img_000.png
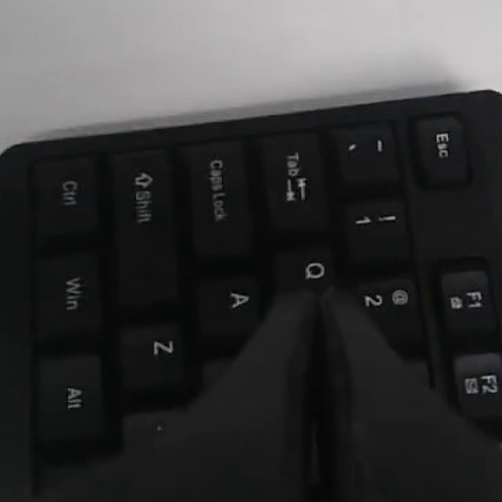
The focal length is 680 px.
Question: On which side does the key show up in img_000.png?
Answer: Left

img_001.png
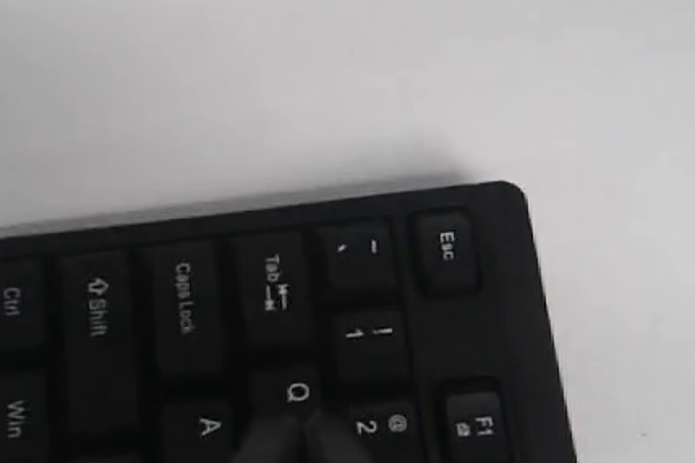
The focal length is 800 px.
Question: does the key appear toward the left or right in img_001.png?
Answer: Left

